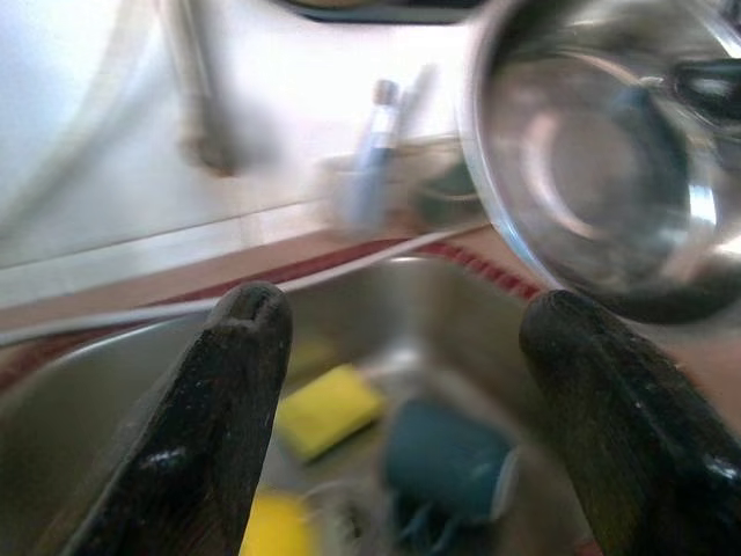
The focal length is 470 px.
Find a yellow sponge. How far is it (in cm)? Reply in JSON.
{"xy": [330, 408], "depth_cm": 46.1}
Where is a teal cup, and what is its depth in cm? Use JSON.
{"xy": [446, 462], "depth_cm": 35.5}
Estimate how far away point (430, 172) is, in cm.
46.3
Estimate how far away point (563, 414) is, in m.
0.084
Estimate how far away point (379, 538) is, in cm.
36.5
